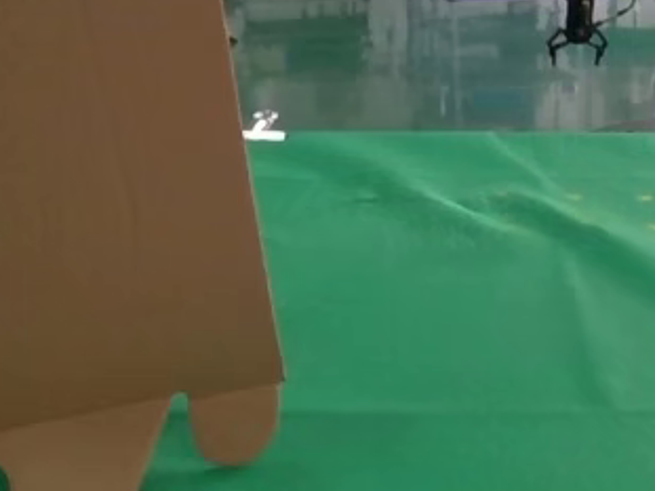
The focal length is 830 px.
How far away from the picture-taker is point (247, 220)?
336 millimetres

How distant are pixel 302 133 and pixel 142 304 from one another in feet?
1.248

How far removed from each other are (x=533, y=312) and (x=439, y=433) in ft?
0.362

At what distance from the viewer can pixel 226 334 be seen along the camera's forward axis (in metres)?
0.356

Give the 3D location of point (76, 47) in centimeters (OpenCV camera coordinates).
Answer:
(-8.8, -7.0, 30.2)

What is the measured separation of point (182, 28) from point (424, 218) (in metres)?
0.300

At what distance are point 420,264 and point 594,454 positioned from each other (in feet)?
0.605

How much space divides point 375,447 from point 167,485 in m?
0.094

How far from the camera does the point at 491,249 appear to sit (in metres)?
0.530

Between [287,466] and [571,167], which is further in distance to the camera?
[571,167]

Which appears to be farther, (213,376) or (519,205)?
(519,205)

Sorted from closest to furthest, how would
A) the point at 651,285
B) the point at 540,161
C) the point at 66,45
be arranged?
1. the point at 66,45
2. the point at 651,285
3. the point at 540,161

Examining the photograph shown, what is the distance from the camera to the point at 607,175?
61.3 centimetres

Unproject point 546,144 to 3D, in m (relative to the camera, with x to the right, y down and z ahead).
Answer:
(0.182, -0.084, 0.668)

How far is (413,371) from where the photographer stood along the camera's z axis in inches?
17.15

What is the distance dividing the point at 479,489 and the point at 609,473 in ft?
0.194

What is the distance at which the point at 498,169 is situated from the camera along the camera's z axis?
0.627m

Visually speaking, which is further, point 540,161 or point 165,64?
point 540,161

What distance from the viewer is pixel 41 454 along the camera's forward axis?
375mm

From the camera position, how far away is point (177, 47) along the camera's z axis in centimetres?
30.5

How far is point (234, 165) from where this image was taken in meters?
0.326

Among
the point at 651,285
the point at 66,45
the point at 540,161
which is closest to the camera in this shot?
the point at 66,45

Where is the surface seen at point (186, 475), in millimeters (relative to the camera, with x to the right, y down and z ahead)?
(-62, 102, 389)
